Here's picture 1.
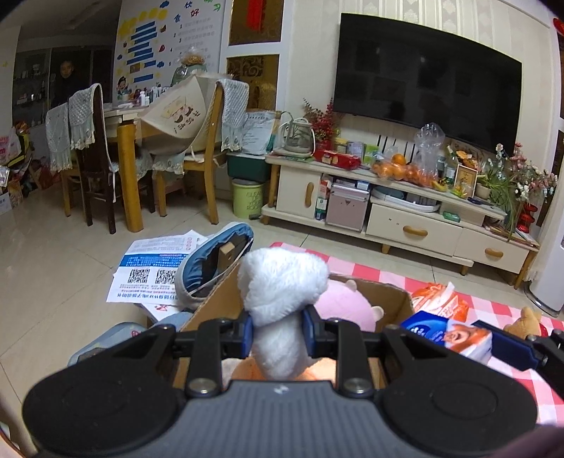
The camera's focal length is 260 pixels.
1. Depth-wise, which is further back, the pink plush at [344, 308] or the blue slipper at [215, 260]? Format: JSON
{"estimate": "blue slipper"}
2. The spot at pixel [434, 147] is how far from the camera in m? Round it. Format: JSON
{"estimate_m": 1.1}
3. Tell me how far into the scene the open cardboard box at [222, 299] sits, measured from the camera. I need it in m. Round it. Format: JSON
{"estimate_m": 0.3}
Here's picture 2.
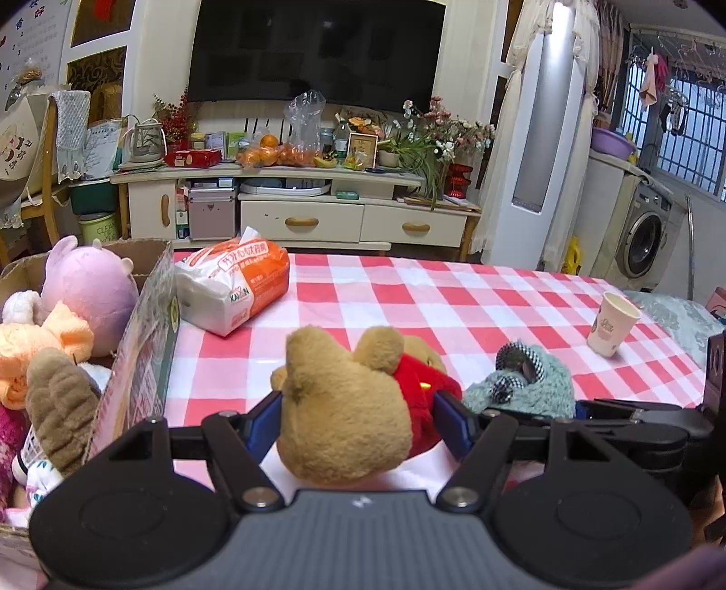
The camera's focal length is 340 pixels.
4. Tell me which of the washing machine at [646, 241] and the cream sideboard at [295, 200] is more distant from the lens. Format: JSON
{"estimate": "washing machine"}
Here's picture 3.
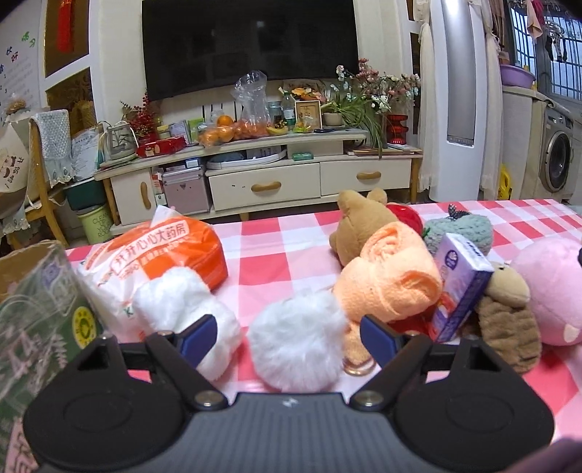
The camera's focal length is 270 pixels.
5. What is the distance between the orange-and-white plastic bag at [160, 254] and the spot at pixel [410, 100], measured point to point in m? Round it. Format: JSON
{"estimate_m": 1.5}
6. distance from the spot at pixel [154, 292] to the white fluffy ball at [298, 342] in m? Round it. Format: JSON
{"estimate_m": 0.1}
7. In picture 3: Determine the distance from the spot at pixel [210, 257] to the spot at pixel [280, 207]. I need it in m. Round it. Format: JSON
{"estimate_m": 1.1}
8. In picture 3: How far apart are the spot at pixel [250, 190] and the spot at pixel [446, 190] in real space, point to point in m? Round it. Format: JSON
{"estimate_m": 1.0}
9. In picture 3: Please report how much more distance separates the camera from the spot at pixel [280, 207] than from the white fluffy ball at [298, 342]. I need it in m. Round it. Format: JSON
{"estimate_m": 1.1}
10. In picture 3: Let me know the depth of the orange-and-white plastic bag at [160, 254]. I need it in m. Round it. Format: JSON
{"estimate_m": 0.2}
